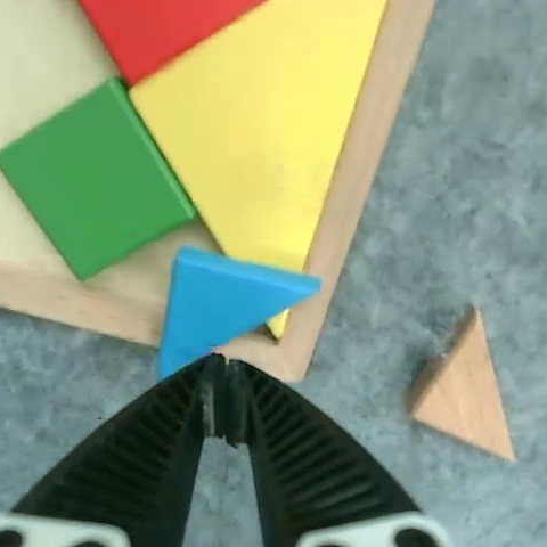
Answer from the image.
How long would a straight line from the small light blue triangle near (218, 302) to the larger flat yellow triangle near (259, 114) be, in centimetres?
4.5 cm
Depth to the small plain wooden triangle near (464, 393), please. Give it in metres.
0.137 m
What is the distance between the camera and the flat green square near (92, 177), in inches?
4.7 in
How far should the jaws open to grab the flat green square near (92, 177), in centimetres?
3.5 cm
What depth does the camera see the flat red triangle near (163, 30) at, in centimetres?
10.9 cm
